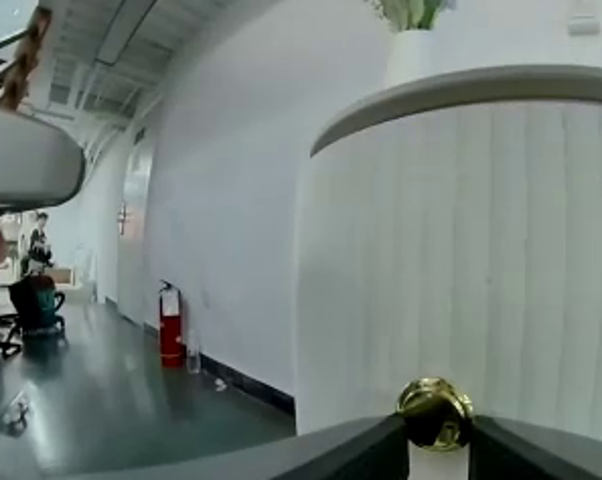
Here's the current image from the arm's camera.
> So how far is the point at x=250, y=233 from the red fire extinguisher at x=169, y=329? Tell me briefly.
0.88 m
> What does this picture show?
It shows an indoor space with a dark shiny floor and white walls, with a fluted pale structure topped by a rounded surface and flowers on the right, and a fire extinguisher by the wall.
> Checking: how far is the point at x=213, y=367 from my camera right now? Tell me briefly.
It's 1.71 m away.
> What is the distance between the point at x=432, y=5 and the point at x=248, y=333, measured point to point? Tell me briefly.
Roughly 1.41 m.
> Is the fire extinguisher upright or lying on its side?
The fire extinguisher is standing upright.
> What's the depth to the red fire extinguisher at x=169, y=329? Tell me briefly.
1.89 m.
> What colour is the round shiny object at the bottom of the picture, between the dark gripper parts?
It is gold.
